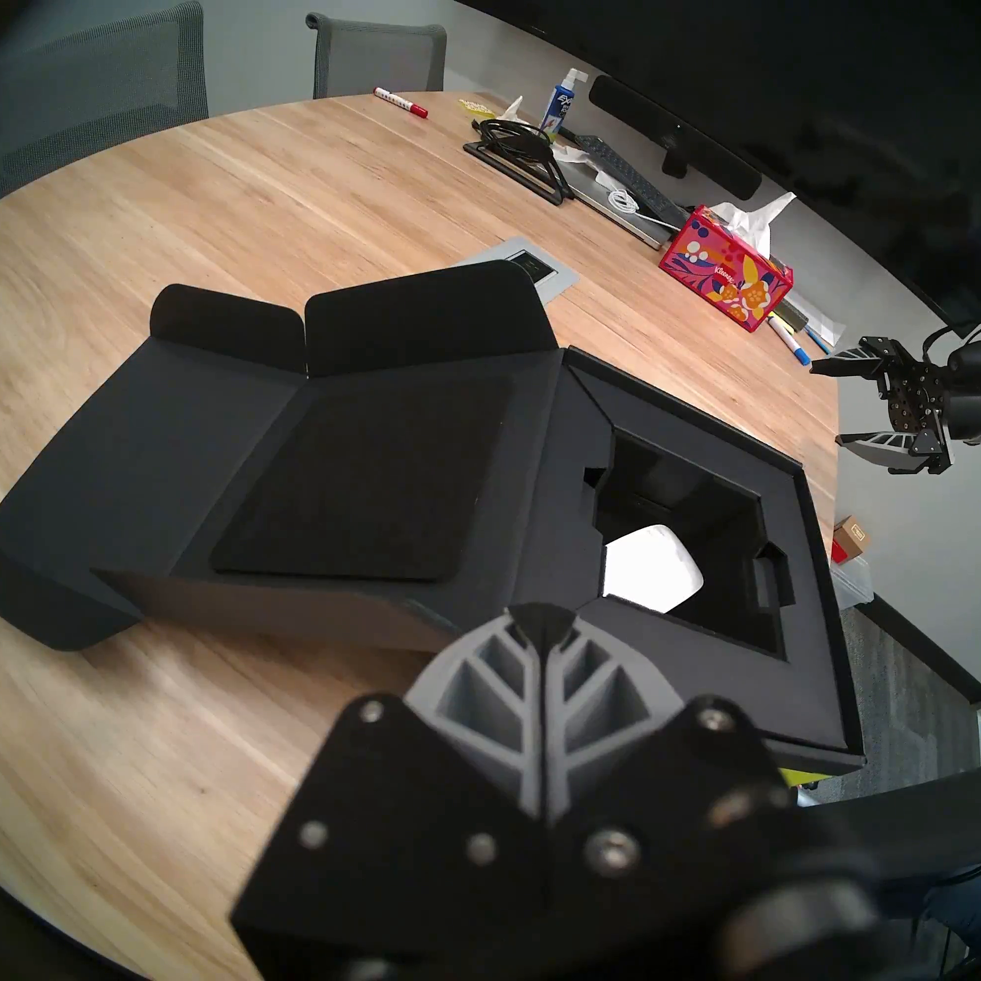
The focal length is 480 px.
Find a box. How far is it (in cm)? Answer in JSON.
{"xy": [708, 260], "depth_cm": 85.7}
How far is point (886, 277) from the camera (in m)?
1.074
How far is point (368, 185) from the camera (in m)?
0.645
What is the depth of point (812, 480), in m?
0.681
